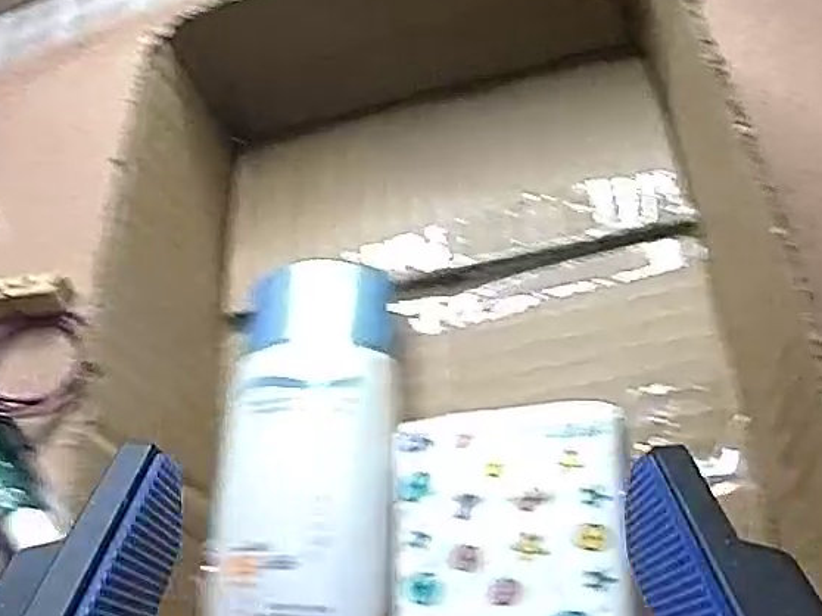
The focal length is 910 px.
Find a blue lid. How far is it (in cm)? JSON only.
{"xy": [308, 298], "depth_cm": 25.7}
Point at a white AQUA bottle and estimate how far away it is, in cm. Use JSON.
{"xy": [301, 531], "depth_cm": 21.3}
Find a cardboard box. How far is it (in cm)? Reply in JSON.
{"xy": [497, 112], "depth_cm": 30.7}
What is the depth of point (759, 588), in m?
0.084
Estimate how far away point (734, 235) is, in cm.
22.1
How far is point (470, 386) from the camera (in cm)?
25.6
